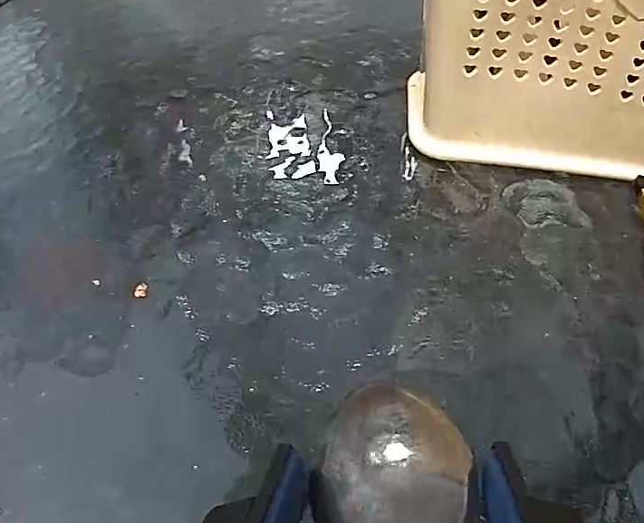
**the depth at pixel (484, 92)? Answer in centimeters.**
18

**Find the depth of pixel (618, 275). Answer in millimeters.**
166

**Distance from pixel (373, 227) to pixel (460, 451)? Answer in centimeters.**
9

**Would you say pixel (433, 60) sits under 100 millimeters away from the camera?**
no

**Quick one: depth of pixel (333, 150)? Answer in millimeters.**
209

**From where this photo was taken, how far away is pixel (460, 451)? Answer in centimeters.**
12

